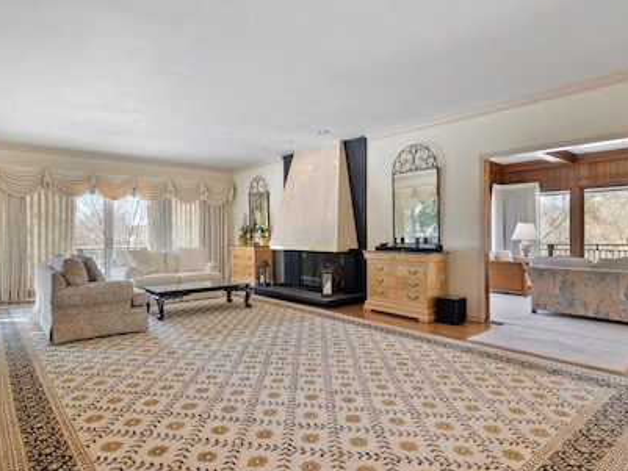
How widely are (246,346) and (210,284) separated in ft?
8.84

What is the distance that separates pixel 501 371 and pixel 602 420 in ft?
2.96

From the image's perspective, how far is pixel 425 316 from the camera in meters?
5.45

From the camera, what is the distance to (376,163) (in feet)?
21.8

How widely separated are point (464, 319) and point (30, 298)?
23.1 ft

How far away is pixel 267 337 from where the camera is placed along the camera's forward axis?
458cm

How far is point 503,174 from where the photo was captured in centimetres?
995

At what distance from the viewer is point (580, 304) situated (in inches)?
224

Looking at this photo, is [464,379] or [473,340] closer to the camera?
[464,379]

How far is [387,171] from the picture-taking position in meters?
6.47

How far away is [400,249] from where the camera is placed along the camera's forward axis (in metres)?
6.03

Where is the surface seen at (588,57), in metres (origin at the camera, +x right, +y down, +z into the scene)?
(2.43, -1.58, 3.74)

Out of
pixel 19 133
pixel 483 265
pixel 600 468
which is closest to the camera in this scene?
pixel 600 468

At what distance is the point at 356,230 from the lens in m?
7.02

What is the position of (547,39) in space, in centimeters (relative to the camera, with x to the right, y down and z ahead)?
(188, -158, 340)

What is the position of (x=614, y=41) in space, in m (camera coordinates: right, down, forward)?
(2.45, -1.58, 3.44)

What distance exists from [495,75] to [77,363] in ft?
15.6

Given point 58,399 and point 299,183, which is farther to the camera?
point 299,183

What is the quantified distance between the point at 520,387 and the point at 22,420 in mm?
3397

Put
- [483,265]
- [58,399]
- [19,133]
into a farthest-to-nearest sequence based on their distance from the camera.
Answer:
[19,133] > [483,265] > [58,399]

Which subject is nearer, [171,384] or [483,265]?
[171,384]

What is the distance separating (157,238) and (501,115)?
673cm

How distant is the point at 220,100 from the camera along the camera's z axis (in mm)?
4839
